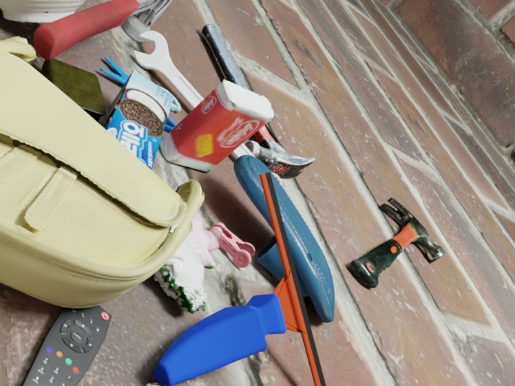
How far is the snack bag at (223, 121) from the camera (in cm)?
71.7
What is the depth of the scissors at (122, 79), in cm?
78.0
